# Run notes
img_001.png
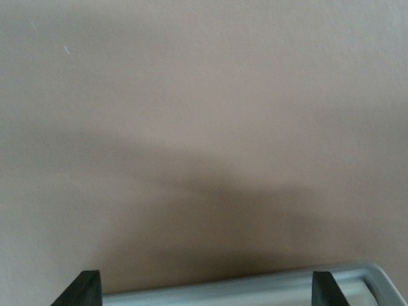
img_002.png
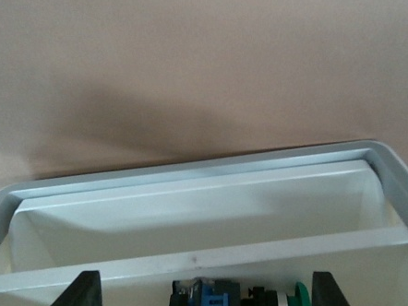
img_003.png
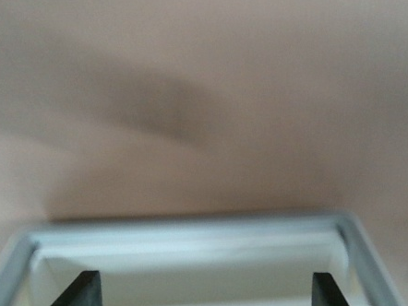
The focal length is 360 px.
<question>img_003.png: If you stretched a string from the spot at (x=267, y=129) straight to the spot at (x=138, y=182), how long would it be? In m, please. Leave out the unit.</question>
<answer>0.111</answer>
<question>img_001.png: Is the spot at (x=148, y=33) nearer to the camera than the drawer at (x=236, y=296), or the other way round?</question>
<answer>spot at (x=148, y=33)</answer>
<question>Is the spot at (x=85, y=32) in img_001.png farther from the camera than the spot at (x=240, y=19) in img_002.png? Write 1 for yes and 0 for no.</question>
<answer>1</answer>
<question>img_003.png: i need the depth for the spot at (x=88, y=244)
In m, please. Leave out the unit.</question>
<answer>0.300</answer>
